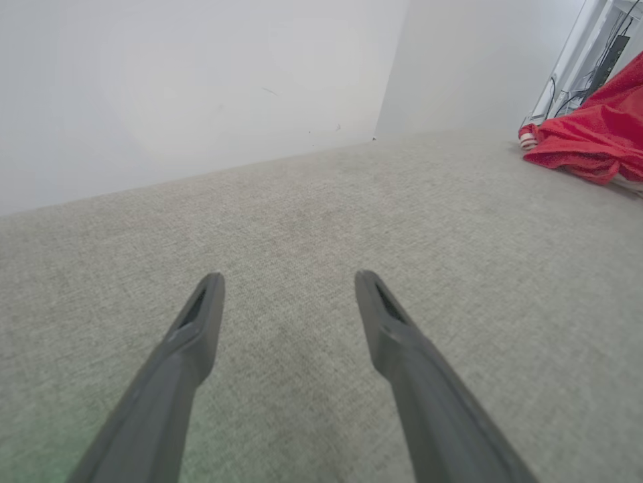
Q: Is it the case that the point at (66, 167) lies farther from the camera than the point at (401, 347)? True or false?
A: true
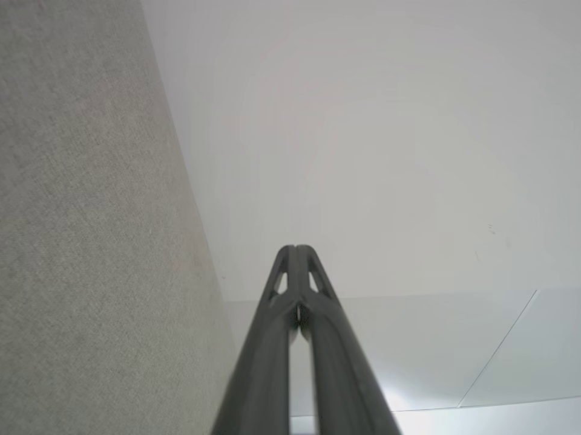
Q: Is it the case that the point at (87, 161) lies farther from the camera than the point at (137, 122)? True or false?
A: false
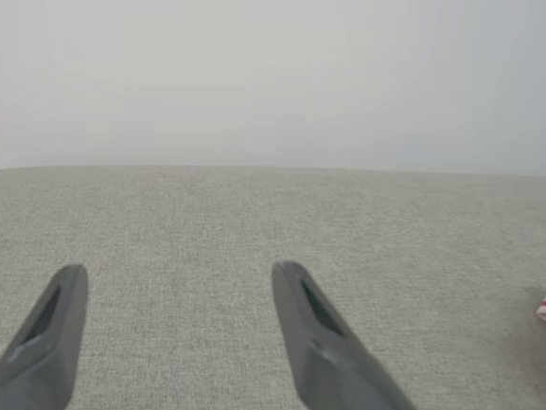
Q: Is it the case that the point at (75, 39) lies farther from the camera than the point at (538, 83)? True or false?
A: false
